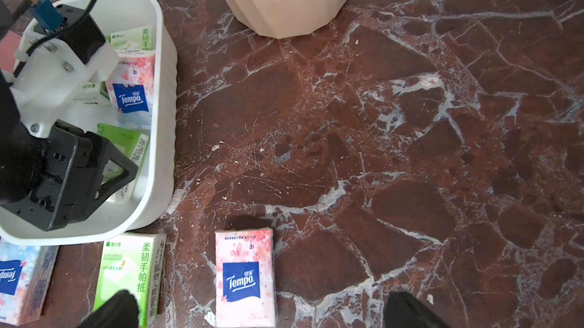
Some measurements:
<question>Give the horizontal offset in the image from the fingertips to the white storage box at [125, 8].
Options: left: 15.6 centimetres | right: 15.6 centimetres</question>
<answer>left: 15.6 centimetres</answer>
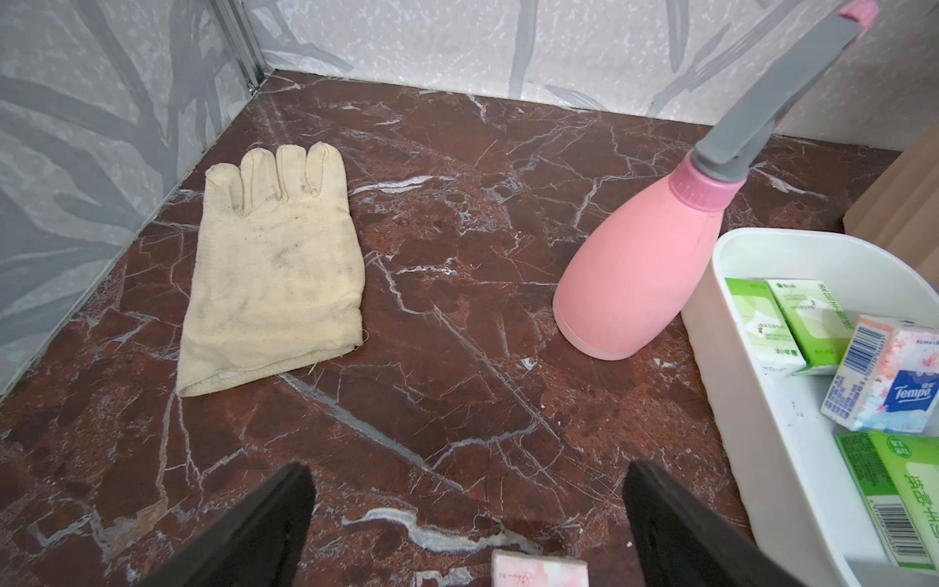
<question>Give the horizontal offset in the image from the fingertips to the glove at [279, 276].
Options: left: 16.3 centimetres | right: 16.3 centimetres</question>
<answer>left: 16.3 centimetres</answer>
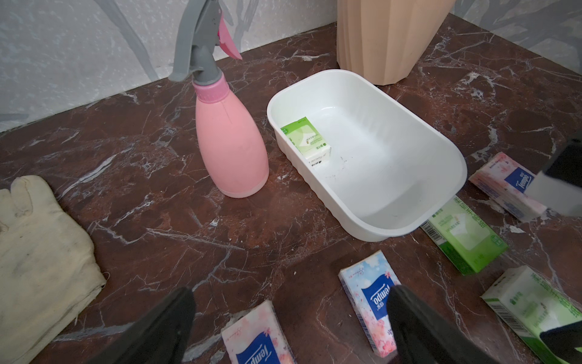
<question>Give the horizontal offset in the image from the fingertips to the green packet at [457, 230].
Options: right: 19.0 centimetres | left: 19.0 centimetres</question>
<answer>right: 19.0 centimetres</answer>
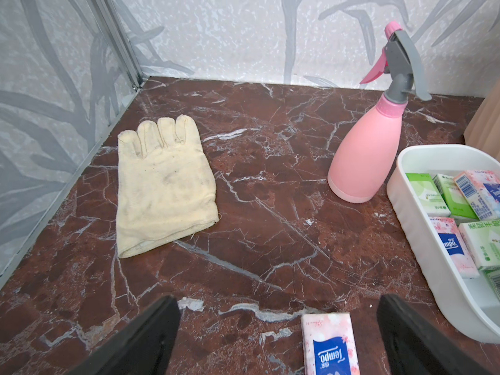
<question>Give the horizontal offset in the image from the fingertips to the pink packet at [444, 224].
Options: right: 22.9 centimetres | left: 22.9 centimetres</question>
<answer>right: 22.9 centimetres</answer>
